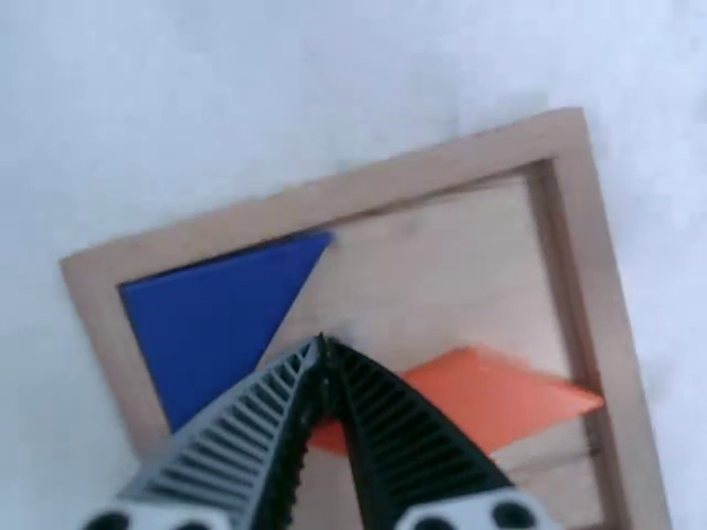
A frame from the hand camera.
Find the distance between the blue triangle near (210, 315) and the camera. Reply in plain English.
From the lens, the blue triangle near (210, 315) is about 10.9 cm away.
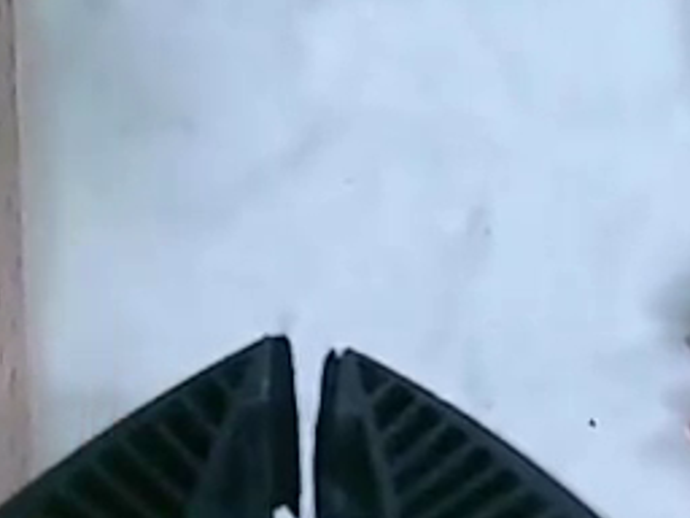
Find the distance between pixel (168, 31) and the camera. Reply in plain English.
From the lens, pixel (168, 31) is about 16.5 cm away.
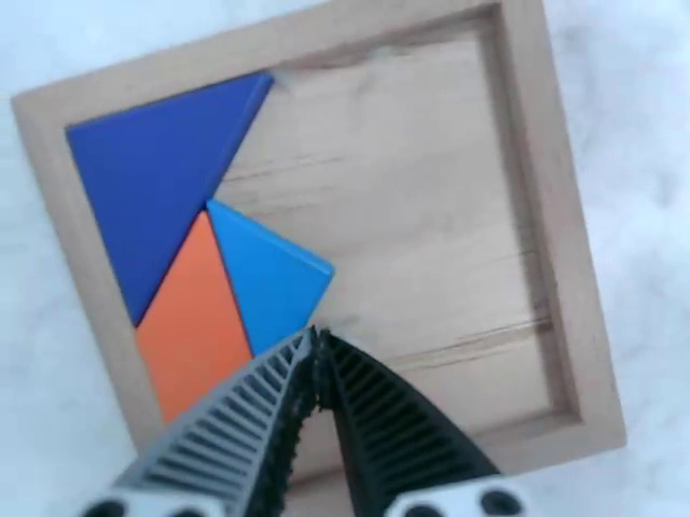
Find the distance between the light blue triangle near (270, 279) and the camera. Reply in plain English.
From the lens, the light blue triangle near (270, 279) is about 10.5 cm away.
